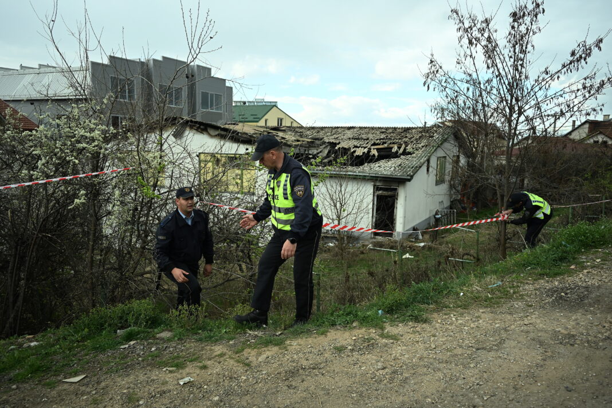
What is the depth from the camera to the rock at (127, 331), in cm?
425.0
